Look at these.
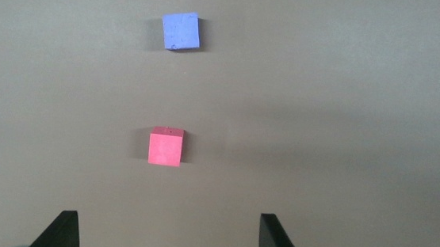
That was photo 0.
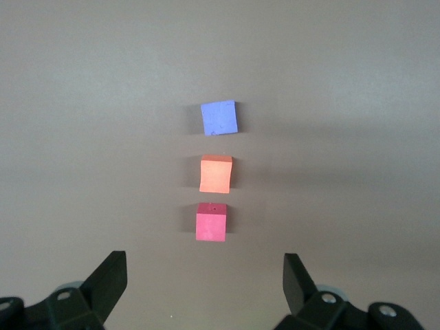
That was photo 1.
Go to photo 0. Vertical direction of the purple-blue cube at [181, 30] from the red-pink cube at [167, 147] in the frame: up
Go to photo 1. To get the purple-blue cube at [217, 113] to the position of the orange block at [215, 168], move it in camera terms 0 cm to the left, 10 cm down and 2 cm forward.
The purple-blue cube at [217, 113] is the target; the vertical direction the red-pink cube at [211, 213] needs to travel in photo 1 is up.
